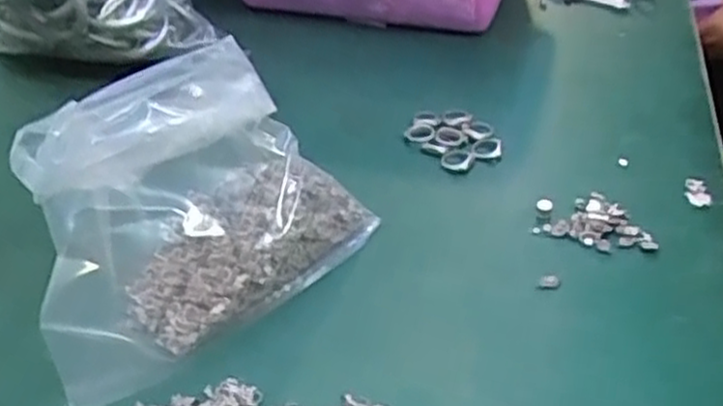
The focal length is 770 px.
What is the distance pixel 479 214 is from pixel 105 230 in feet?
0.78

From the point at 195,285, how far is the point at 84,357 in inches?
2.78

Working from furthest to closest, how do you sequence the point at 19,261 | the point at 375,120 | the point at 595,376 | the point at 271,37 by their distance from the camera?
the point at 271,37, the point at 375,120, the point at 19,261, the point at 595,376

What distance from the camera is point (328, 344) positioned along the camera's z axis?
0.44 m

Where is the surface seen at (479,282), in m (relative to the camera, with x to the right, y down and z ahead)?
(0.072, 0.049, 0.466)

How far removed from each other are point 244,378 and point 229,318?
0.04 m

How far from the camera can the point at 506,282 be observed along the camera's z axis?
1.525 ft

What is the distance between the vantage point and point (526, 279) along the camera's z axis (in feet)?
1.52

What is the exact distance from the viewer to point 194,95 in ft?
1.34

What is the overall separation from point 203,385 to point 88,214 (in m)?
0.11

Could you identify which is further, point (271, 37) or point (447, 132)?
point (271, 37)

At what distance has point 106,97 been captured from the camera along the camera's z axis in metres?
0.38

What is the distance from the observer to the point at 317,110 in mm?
596

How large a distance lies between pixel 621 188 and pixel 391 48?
245mm

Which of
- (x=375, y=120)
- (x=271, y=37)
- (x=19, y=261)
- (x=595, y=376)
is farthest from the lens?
(x=271, y=37)

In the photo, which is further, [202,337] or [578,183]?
[578,183]

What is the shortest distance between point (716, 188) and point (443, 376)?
0.23m

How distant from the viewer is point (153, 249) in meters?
0.47

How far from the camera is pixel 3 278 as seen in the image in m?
0.47

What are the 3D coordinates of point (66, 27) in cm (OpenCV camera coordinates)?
(-23.7, -14.1, 62.3)

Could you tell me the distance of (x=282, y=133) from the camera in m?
0.46

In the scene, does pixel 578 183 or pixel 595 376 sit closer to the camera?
pixel 595 376

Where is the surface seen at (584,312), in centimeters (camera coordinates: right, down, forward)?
(12.9, 6.4, 44.1)
